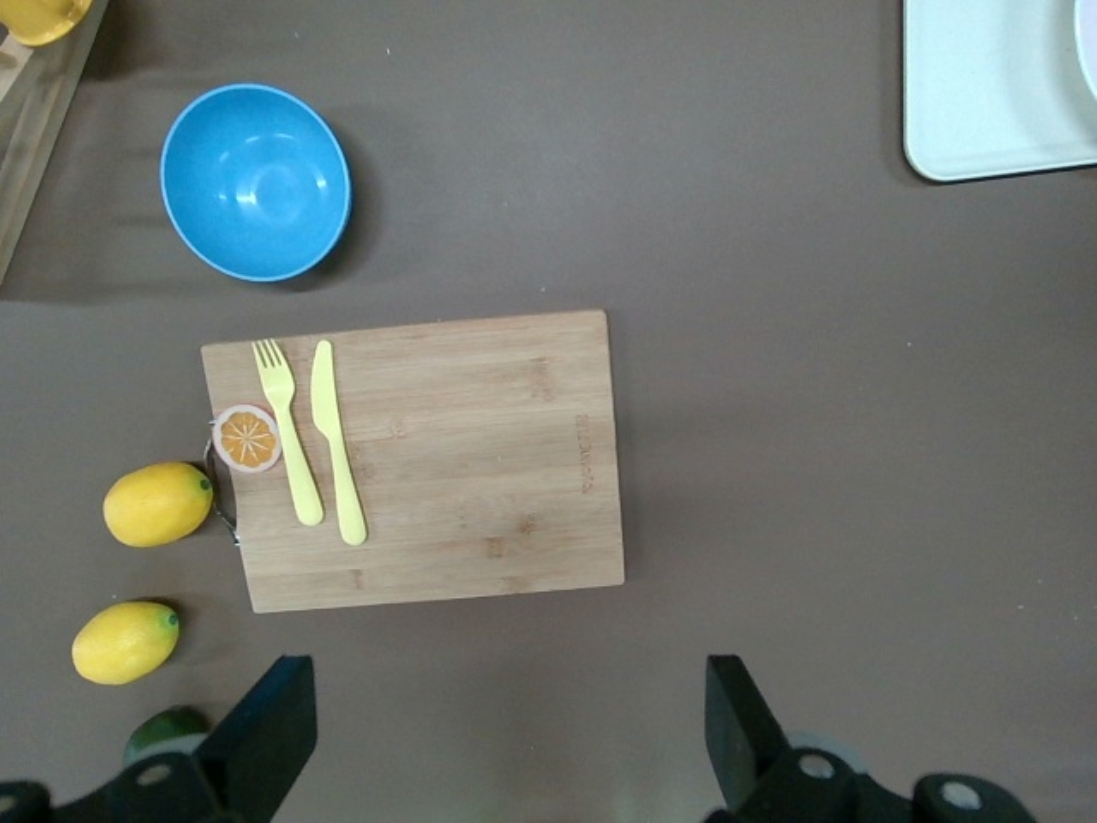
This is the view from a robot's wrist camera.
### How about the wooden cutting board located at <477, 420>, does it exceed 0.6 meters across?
No.

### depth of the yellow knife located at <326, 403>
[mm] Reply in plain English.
From the lens, the yellow knife located at <326, 403> is about 544 millimeters away.

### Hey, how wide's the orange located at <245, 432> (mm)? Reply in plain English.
Measured across, the orange located at <245, 432> comes to 55 millimeters.

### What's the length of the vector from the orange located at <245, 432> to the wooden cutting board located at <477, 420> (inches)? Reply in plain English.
The distance from the orange located at <245, 432> to the wooden cutting board located at <477, 420> is 7.6 inches.

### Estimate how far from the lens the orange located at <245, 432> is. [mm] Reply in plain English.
From the lens, the orange located at <245, 432> is about 549 millimeters away.

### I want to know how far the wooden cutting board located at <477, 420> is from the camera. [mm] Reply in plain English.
The wooden cutting board located at <477, 420> has a depth from the camera of 549 millimeters.

